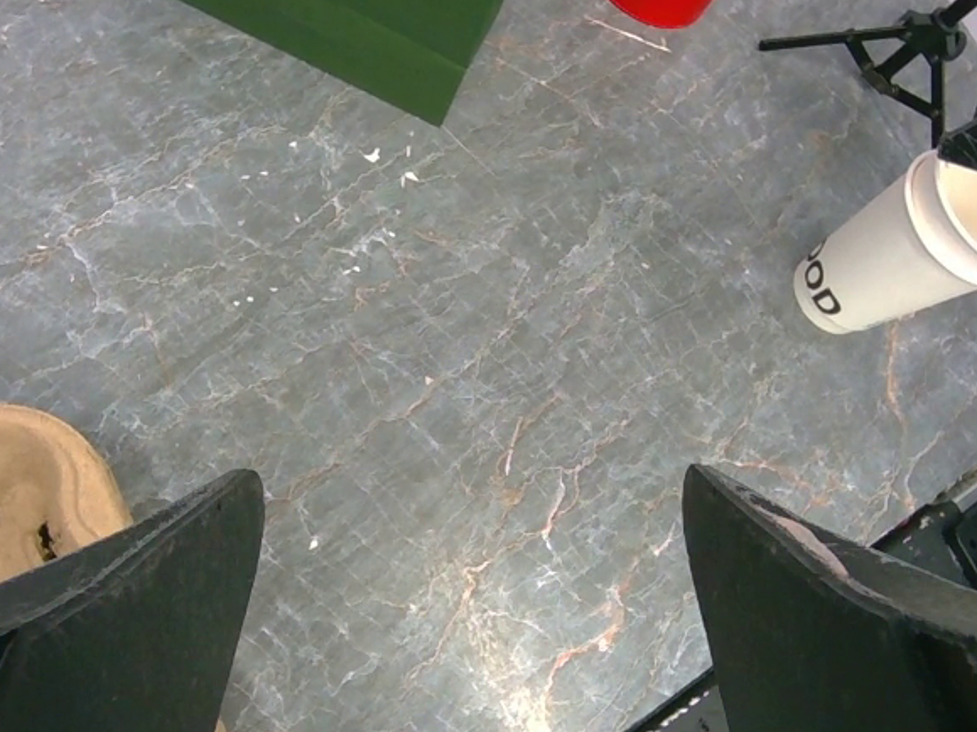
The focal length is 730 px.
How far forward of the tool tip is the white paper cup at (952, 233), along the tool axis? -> That'd be 0.23 m.
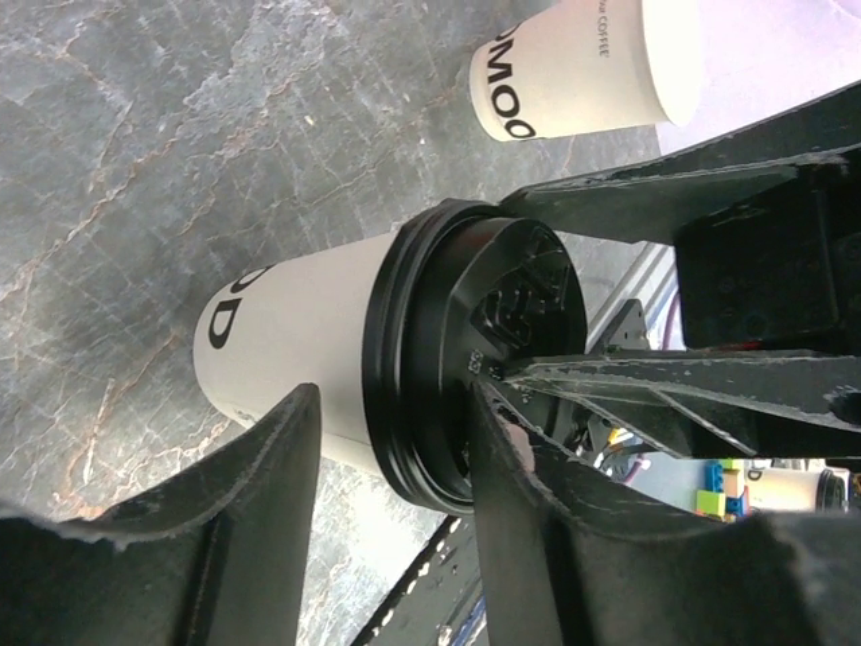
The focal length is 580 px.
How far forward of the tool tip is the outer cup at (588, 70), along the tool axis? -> That'd be 0.21 m.
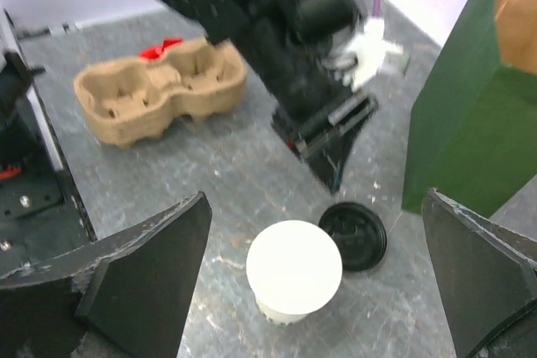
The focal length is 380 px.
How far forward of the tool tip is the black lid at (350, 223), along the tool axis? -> That'd be 0.17 m.
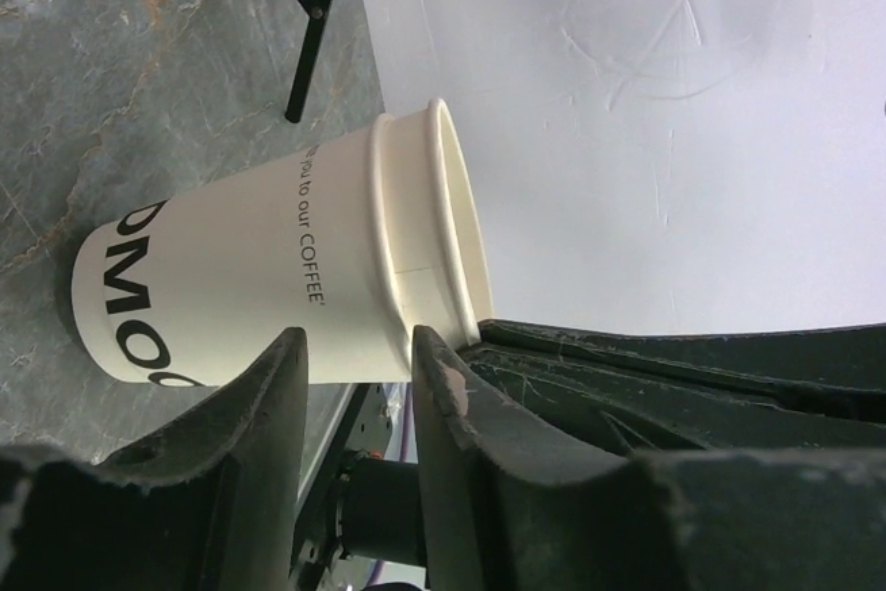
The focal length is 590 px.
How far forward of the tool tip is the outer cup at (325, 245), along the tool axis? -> That'd be 0.02 m.
